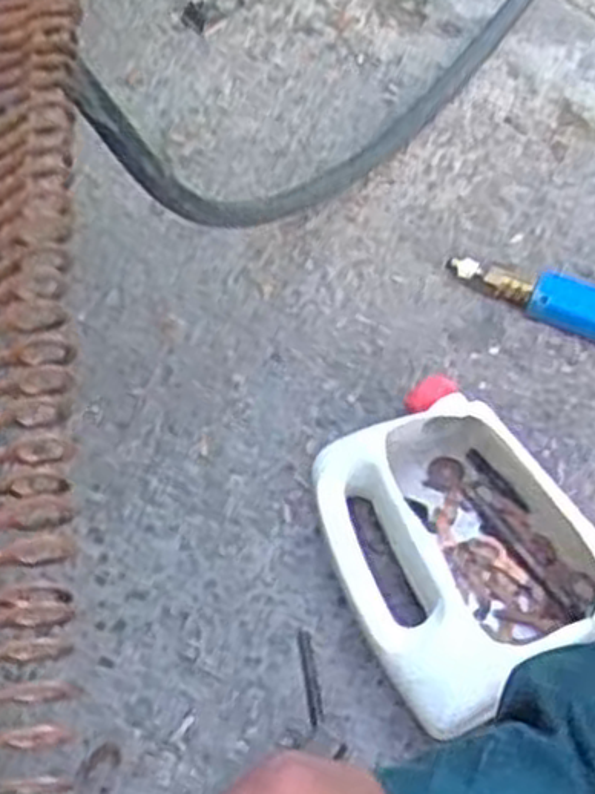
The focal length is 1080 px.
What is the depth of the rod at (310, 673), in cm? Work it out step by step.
Edge pixels: (302, 628), (317, 728)
True size ≈ 7.5 cm
Size in the image = sqrt((317 - 302)^2 + (728 - 628)^2) = 101 px
Distance = focal length * true size / size in the image = 1080 * 7.5 / 101 = 80.2 cm
